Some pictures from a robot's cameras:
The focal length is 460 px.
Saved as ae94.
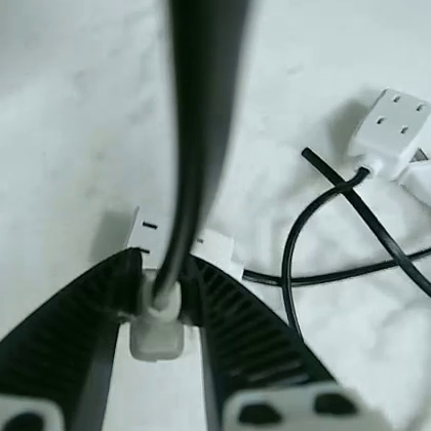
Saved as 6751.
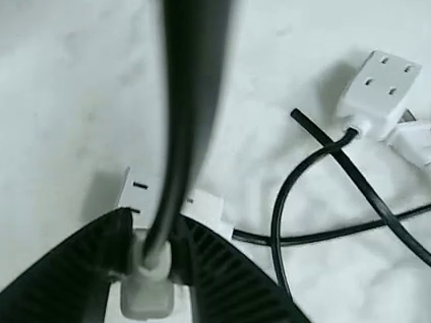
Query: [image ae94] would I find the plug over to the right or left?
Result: right
